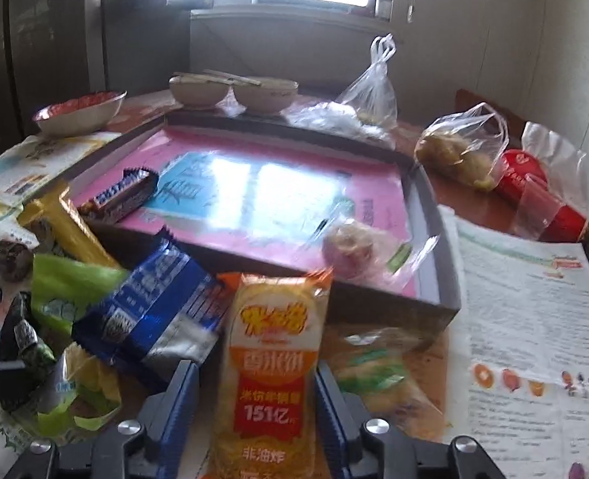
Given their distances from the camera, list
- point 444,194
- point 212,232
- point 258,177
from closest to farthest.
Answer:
1. point 212,232
2. point 258,177
3. point 444,194

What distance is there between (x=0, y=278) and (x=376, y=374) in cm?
26.1

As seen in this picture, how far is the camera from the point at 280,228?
221 millimetres

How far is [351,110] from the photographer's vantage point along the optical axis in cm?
38.9

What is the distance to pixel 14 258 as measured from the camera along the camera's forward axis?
148mm

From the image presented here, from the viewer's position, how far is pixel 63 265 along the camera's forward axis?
12.1 centimetres

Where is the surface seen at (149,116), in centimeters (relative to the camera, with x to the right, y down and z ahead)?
(-24.5, -22.9, 47.4)

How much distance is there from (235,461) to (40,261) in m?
0.131

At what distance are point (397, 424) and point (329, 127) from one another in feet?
1.247

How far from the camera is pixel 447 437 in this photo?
122 mm

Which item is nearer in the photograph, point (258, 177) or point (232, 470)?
point (232, 470)

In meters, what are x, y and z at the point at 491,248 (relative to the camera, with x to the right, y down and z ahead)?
(0.210, 0.001, 0.278)

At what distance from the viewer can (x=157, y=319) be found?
11.6 cm

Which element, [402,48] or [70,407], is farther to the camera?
[402,48]

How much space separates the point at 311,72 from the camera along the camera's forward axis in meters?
1.197

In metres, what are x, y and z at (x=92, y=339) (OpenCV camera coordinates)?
(-0.082, 0.038, 0.101)

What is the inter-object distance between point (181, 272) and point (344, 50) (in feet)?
4.299

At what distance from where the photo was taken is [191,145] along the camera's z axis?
32.4cm

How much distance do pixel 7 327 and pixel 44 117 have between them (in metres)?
0.479

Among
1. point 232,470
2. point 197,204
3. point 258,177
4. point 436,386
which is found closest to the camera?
point 232,470

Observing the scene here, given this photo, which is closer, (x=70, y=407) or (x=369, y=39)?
(x=70, y=407)

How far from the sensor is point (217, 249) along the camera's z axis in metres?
0.148

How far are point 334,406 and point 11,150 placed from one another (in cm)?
60.7
